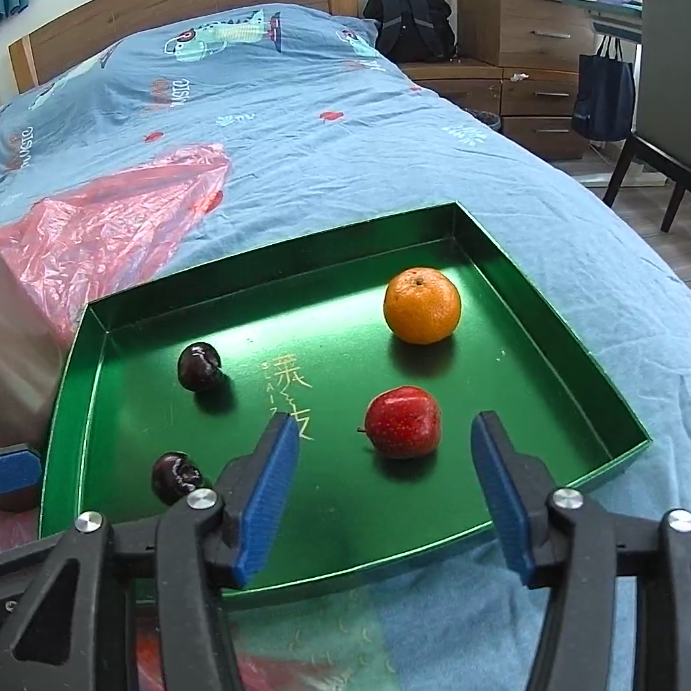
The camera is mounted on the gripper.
A string stretched from the blue bedspread near (328, 139) to the green tray near (291, 314) would measure 345 mm.
In this image, the depth of the green tray is roughly 266 mm.
Comparing the blue bedspread and the small red apple near (401, 424), the smaller distance from the camera belongs to the small red apple.
Measured across, the small red apple near (401, 424) comes to 34 mm.
